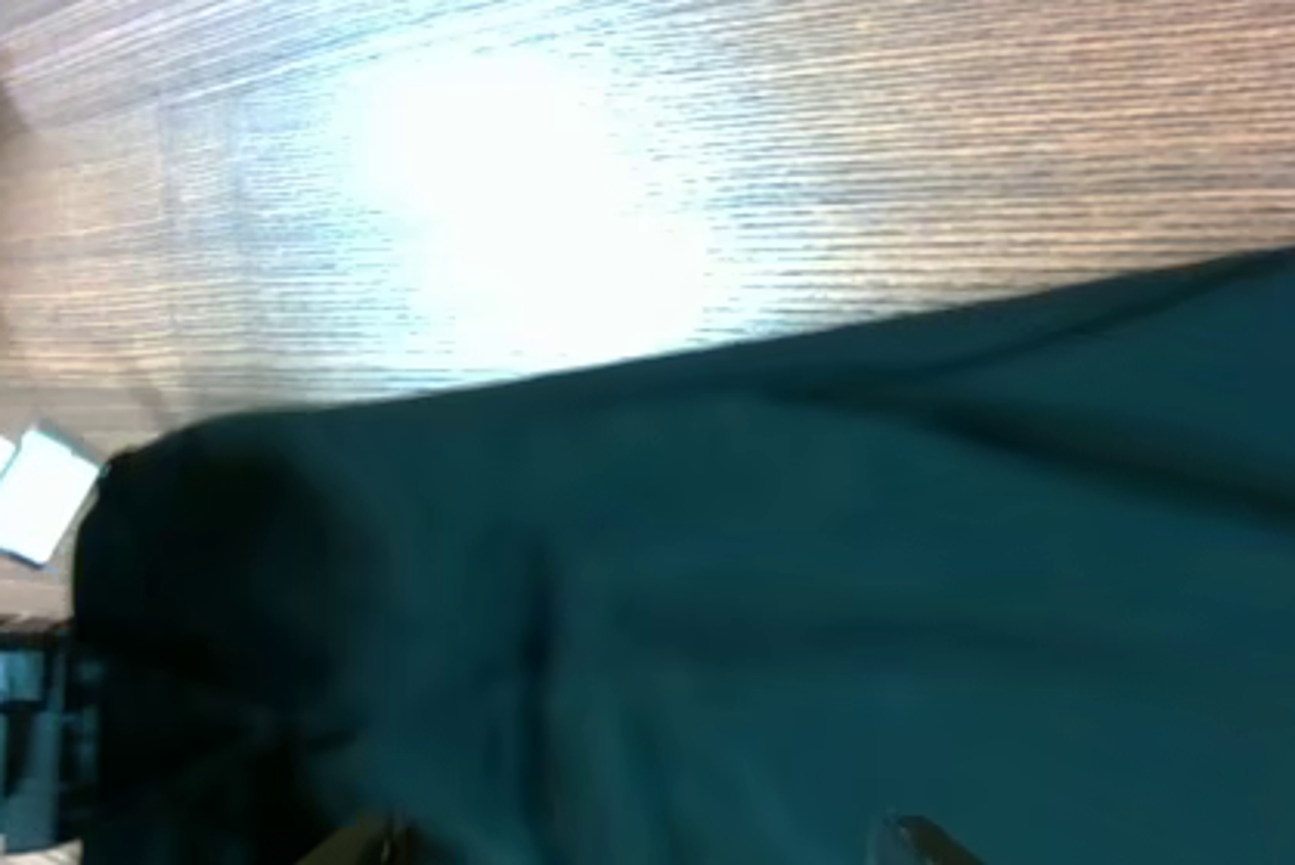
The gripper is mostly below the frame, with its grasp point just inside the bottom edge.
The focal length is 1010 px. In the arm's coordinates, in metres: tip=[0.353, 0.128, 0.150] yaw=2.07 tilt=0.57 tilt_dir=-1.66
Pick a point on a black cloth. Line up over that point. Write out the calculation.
Black cloth: pixel (974, 568)
Where the gripper would land: (965, 569)
Offset right in the image ≈ 0.002 m
Offset up in the image ≈ 0.001 m
Image right, in the arm's axes = (cos(yaw), sin(yaw)) = (cos(2.07), sin(2.07)) = (-0.479, 0.878)
Image up, in the arm's axes = (-sin(yaw), cos(yaw)) = (-0.878, -0.479)
Move = offset right × image right + offset up × image up = 0.002 × (-0.479, 0.878) + 0.001 × (-0.878, -0.479) = (-0.002, 0.001) m
New position = tip + move = (0.353, 0.128) + (-0.002, 0.001) = (0.351, 0.129) m
Distance to move = √((-0.002)² + 0.001²) = 0.002 m
Already lined up (within 0.02 m)? 0.002 < 0.02, so yes
